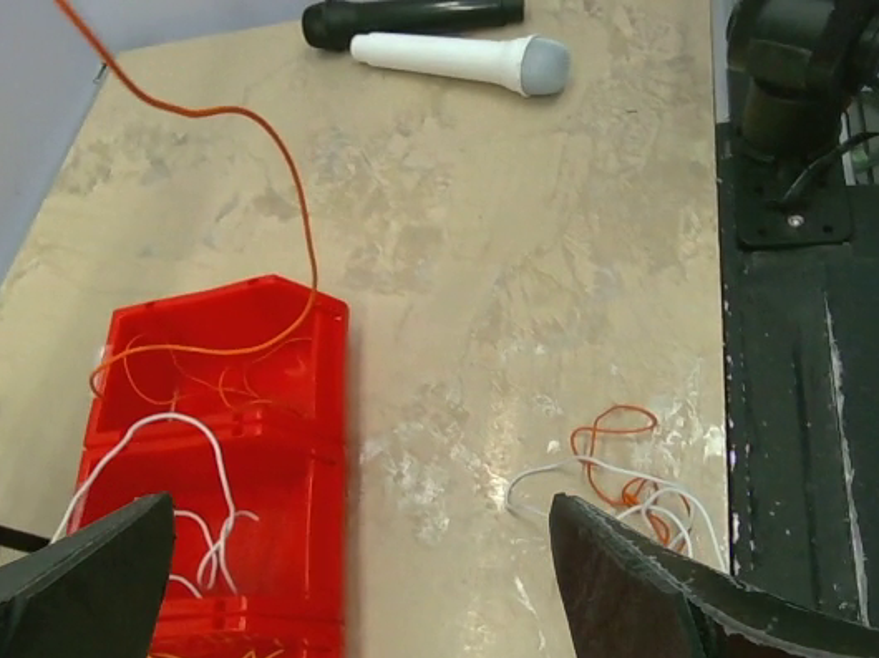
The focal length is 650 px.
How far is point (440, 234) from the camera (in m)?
0.551
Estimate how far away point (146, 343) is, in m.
0.512
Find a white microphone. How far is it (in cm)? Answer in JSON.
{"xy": [529, 65], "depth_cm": 55.9}
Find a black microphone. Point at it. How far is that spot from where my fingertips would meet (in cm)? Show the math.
Where the fingertips would meet: at (359, 510), depth: about 14.8 cm
Black microphone: at (324, 29), depth: about 67.4 cm
Forward = object depth - fingertip depth = 67.4 - 14.8 = 52.6 cm
Right of the fingertips: about -6.7 cm
Down from the fingertips: about -41.8 cm
Distance = sqrt(forward^2 + right^2 + down^2) = sqrt(52.6^2 + (-6.7)^2 + (-41.8)^2) = 67.5 cm
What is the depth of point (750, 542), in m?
0.379
